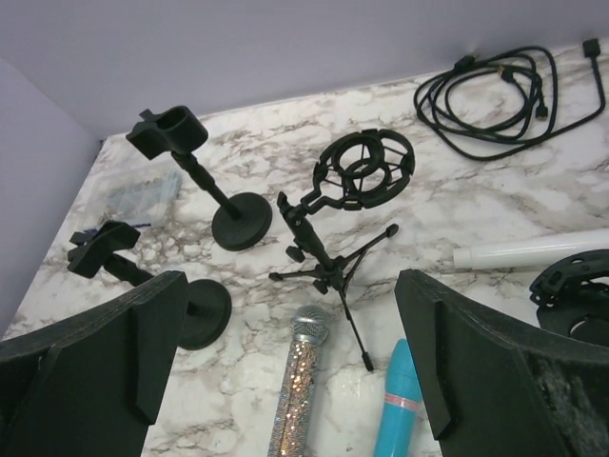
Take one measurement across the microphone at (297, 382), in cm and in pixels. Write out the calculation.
Actual span ≈ 3.7 cm
Edge pixels: (282, 379), (313, 385)
Apparent span = √((313 - 282)² + (385 - 379)²) = 32 px
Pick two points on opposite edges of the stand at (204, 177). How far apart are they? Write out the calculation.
Actual span ≈ 25.0 cm
Edge pixels: (146, 110), (259, 240)
Apparent span = √((259 - 146)² + (240 - 110)²) = 172 px
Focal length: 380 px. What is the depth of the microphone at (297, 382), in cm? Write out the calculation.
Depth = focal length × actual span / apparent span = 380 × 3.7 / 32 = 43.9 cm
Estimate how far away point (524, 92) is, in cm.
57.0
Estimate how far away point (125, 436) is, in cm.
9.9
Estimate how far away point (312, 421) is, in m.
0.444
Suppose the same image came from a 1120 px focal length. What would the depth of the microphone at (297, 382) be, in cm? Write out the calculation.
Depth = focal length × actual span / apparent span = 1120 × 3.7 / 32 = 129.5 cm
